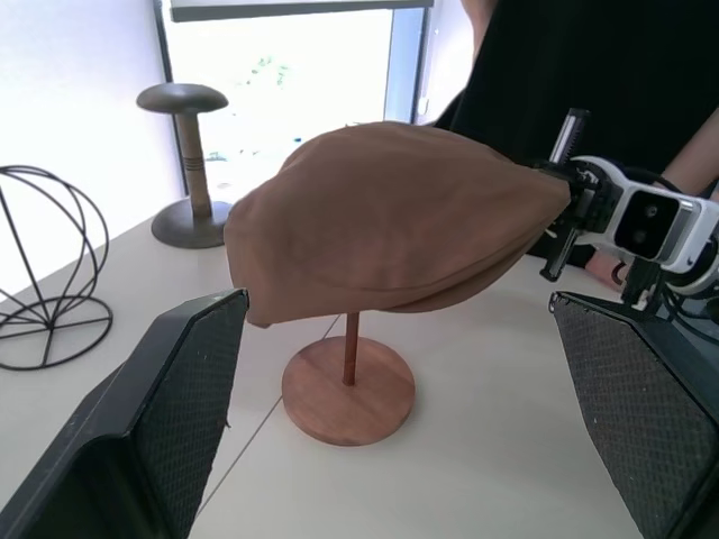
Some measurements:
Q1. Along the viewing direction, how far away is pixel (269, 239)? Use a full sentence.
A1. Pixel (269, 239) appears at a camera distance of 27.6 cm.

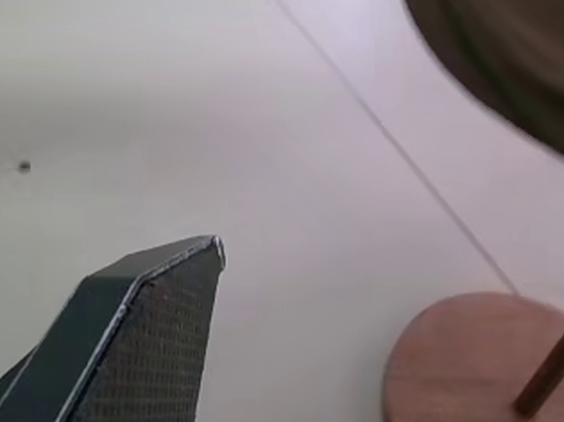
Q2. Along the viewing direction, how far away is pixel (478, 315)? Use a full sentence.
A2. Pixel (478, 315) appears at a camera distance of 37.9 cm.

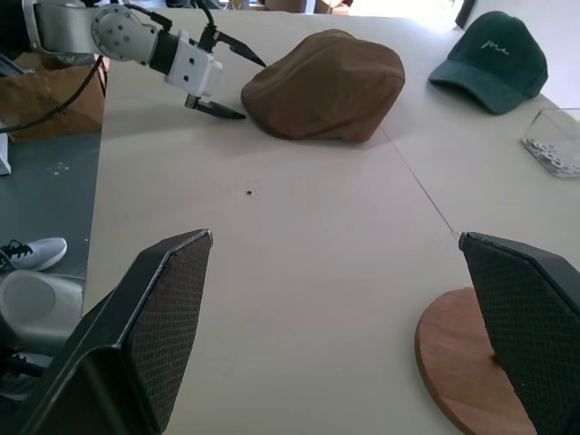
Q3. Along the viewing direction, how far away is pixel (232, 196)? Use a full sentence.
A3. Pixel (232, 196) appears at a camera distance of 41.9 cm.

